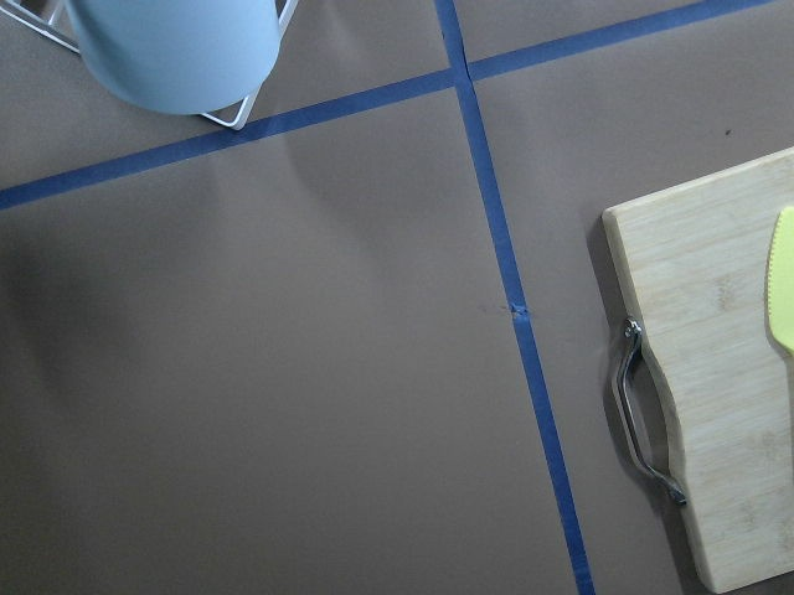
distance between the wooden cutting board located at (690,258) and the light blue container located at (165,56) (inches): 10
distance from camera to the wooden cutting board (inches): 12
